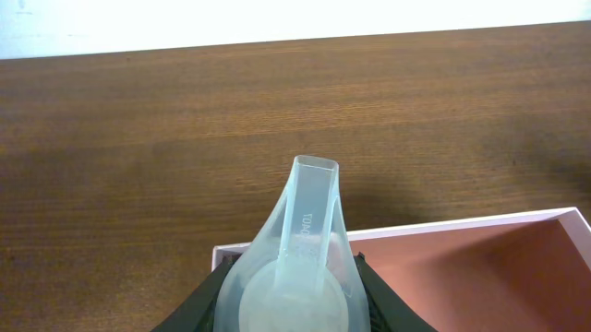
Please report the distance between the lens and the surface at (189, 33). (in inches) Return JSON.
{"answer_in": 14.5}
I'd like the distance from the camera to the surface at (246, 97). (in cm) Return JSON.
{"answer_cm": 33.3}
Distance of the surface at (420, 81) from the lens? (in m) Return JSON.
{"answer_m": 0.342}
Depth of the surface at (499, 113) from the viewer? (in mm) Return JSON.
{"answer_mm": 314}
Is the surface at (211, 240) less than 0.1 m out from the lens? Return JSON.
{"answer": false}
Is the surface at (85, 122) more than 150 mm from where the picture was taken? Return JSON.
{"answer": true}
